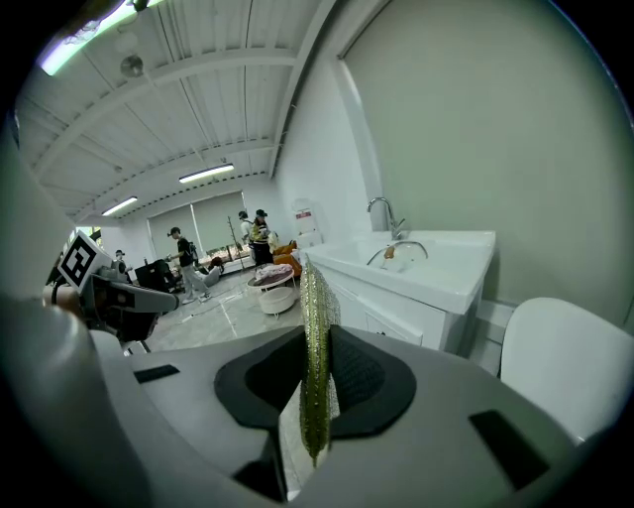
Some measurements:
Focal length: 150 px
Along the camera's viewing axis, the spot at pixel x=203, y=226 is 3896 millimeters out.
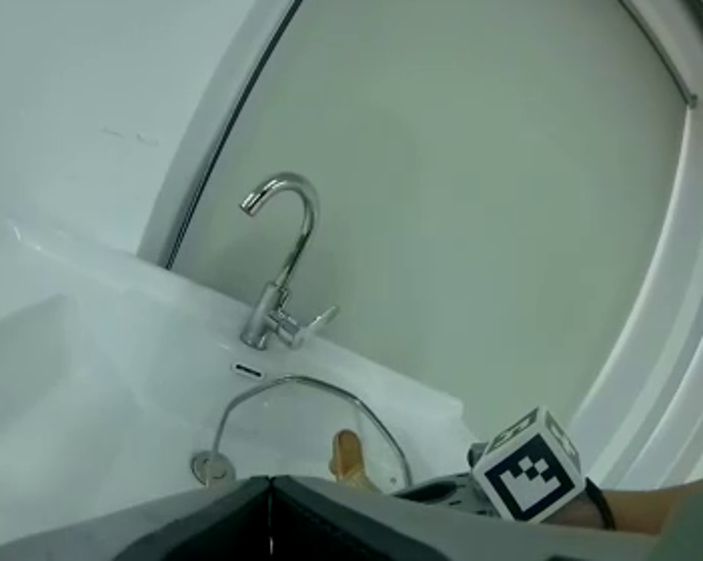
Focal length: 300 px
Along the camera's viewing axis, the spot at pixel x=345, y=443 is 325 millimeters out.
